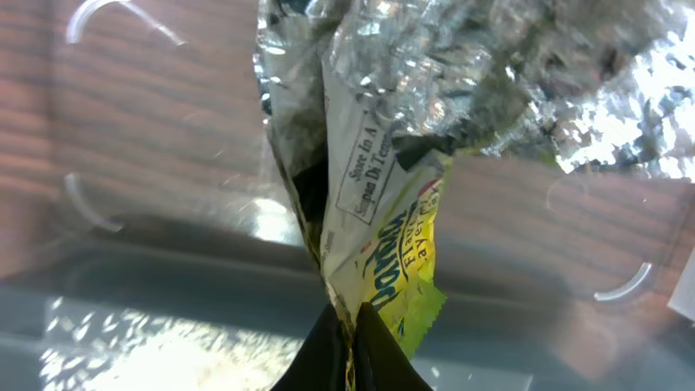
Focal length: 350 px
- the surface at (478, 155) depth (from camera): 16.1 centimeters
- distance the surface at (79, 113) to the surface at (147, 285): 8.3 centimeters
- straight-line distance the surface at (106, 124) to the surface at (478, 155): 16.6 centimeters
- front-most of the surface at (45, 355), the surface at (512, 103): the surface at (512, 103)
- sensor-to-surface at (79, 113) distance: 15.1 centimeters
